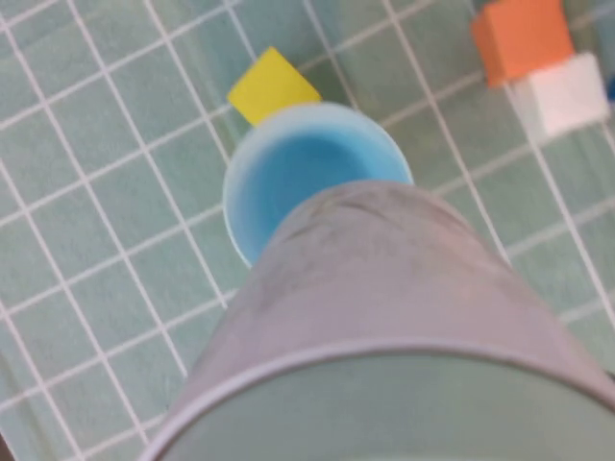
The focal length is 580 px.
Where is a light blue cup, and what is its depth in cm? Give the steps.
Location: (298, 181)
Edge pixels: (224, 210), (382, 129)
Size in the image = √((382 − 224)² + (210 − 129)²) = 178 px
Physical size ≈ 7.5 cm
Depth = focal length × physical size / size in the image = 580 × 7.5 / 178 = 24.4 cm
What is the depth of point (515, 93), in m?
0.335
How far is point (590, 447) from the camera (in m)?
0.083
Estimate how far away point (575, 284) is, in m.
0.354
